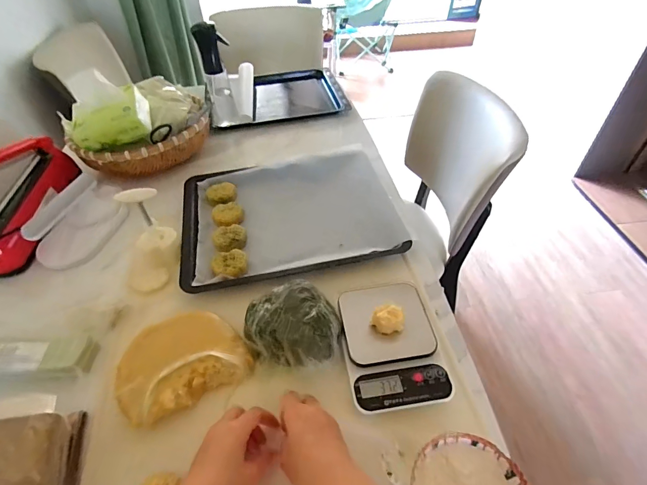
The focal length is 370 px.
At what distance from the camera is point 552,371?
123.3cm

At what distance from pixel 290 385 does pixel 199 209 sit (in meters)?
0.400

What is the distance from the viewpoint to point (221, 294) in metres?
0.601

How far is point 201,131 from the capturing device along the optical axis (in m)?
0.842

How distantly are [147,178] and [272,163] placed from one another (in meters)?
0.298

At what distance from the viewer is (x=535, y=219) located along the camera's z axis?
5.618 feet

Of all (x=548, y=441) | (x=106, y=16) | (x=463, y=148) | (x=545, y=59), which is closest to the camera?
(x=463, y=148)

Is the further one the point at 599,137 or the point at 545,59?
the point at 545,59

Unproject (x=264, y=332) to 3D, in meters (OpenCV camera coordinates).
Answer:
(-0.079, 0.121, 0.492)

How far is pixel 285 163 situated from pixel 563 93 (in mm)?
1915

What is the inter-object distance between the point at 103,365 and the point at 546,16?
8.809 feet

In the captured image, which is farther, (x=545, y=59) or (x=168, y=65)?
(x=545, y=59)

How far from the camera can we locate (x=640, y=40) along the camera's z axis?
1519 millimetres

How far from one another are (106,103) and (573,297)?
1676 mm

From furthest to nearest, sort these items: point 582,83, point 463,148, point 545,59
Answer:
point 545,59 → point 582,83 → point 463,148

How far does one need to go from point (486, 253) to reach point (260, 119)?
1.153 meters

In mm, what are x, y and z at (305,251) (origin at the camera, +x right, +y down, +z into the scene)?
(-33, 16, 679)

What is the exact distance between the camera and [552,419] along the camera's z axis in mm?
1113

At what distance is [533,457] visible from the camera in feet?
3.587

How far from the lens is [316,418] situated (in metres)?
0.402

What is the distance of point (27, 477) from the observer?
1.165ft

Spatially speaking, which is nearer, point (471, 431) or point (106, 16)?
point (471, 431)

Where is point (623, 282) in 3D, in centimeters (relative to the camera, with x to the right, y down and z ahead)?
(121.1, 16.2, 148.7)
